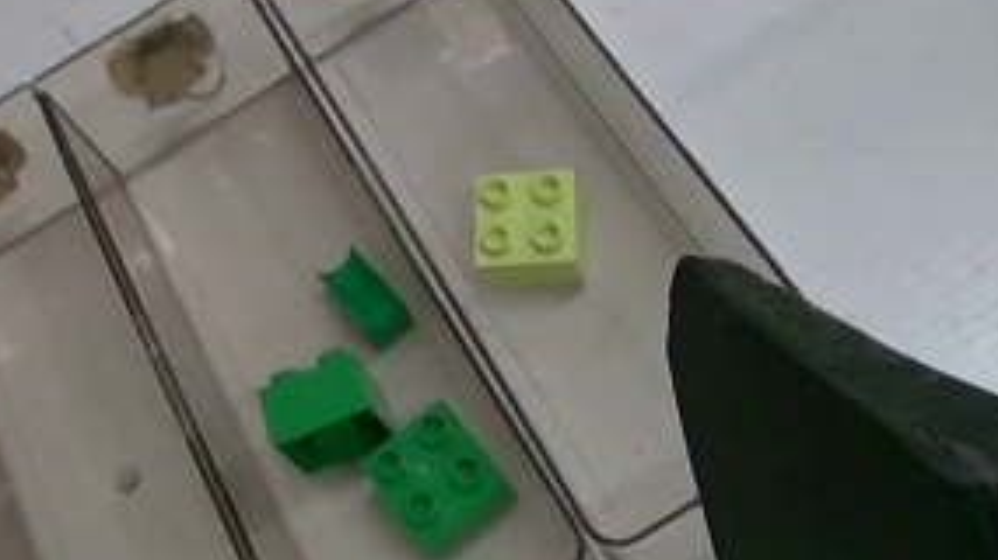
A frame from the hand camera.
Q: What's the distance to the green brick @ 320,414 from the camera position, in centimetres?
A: Approx. 39.8 cm.
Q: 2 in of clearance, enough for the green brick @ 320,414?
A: Yep.
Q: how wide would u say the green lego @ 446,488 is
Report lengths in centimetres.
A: Approx. 3.1 cm.
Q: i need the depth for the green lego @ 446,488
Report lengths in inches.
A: Approx. 15.3 in.
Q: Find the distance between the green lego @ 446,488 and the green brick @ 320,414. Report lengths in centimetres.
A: Approx. 4.2 cm.
